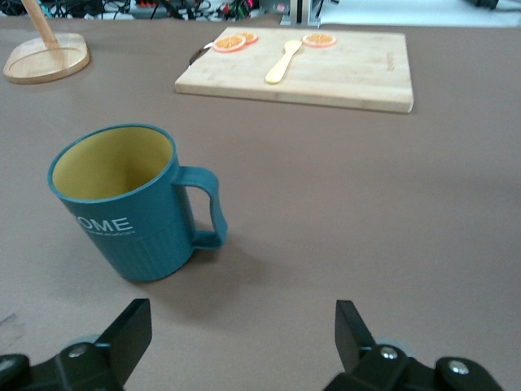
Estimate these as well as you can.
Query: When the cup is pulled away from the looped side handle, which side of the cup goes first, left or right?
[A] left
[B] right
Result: A
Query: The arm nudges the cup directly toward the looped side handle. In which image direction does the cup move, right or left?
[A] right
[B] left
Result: A
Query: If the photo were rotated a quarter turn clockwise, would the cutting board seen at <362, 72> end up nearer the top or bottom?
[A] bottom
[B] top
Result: A
